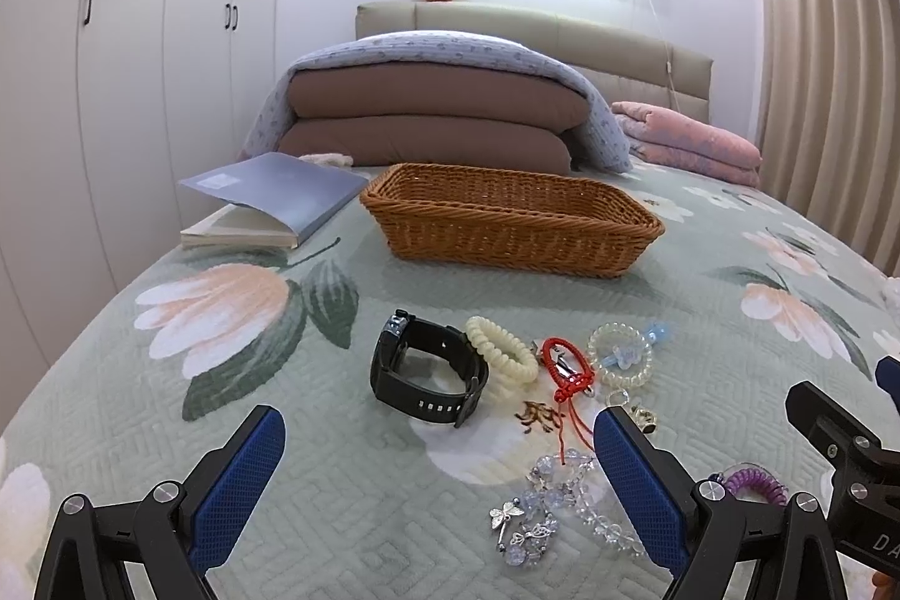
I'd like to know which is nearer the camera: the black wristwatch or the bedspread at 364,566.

bedspread

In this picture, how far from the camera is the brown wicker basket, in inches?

12.0

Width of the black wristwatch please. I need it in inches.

2.3

